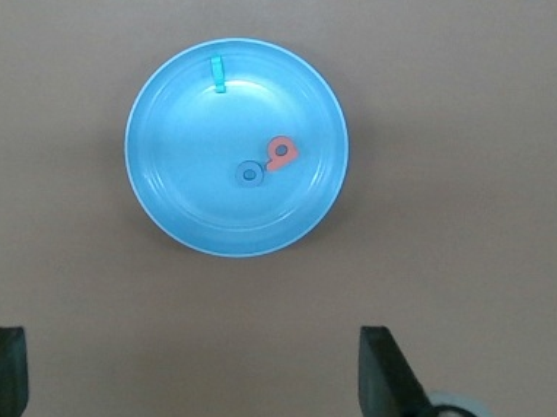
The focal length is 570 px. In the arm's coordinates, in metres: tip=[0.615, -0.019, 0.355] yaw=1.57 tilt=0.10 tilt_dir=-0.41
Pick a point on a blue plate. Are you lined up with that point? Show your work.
Blue plate: pixel (236, 140)
Going straight down, the gripper lands at: (234, 124)
Error right in the picture ≈ 0.002 m
Error up in the picture ≈ -0.015 m
Picture right, in the arm's axes = (cos(yaw), sin(yaw)) = (cos(1.57), sin(1.57)) = (0.001, 1.000)
Picture up, in the arm's axes = (-sin(yaw), cos(yaw)) = (-1.000, 0.001)
Move = error right × picture right + error up × picture up = 0.002 × (0.001, 1.000) + (-0.015) × (-1.000, 0.001) = (0.015, 0.002) m
Target = tip + move = (0.615, -0.019) + (0.015, 0.002) = (0.630, -0.017) m
Length of the move = √(0.015² + 0.002²) = 0.015 m
Lined up (within 0.02 m)? 0.015 < 0.02, so yes
